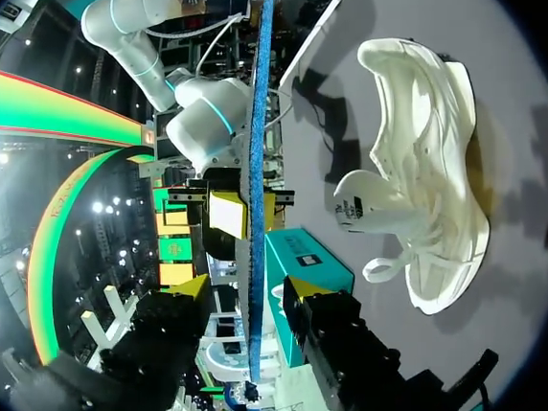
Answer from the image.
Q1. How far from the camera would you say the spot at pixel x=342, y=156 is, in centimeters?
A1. 42

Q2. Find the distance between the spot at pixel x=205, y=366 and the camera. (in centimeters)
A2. 416

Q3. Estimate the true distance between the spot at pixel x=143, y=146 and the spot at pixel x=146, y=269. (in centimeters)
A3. 416

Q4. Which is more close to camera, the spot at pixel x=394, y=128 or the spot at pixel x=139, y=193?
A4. spot at pixel x=394, y=128

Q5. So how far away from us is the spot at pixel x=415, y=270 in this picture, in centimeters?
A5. 17

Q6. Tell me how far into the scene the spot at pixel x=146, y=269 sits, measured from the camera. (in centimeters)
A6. 574

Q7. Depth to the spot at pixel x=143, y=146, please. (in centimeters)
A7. 509

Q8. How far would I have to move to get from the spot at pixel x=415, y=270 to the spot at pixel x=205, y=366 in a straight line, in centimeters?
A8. 635

